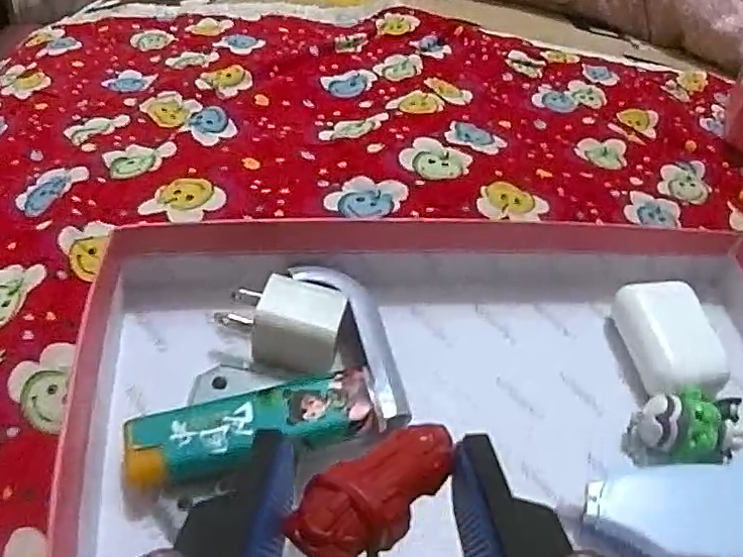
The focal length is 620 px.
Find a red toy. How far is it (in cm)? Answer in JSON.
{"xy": [354, 506], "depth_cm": 11.0}
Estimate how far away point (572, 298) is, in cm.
25.8
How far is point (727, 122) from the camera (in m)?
0.42
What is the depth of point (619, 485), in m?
0.18
